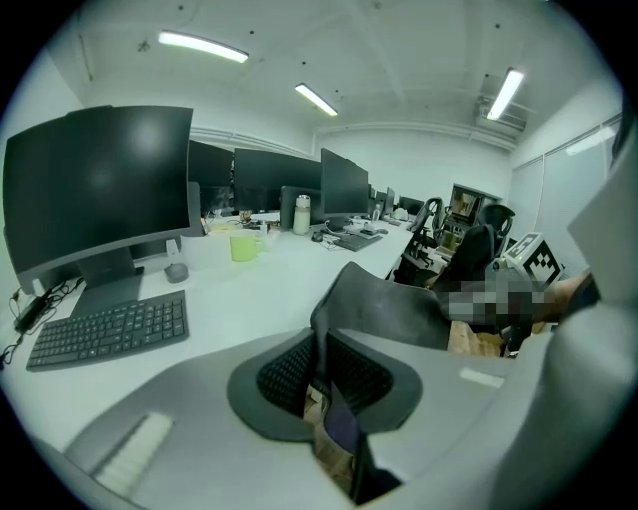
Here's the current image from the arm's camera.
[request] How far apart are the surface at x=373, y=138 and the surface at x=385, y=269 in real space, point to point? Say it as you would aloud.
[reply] Four hundred one centimetres.
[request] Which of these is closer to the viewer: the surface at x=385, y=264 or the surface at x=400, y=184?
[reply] The surface at x=385, y=264.
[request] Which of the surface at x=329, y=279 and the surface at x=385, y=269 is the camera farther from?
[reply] The surface at x=385, y=269.
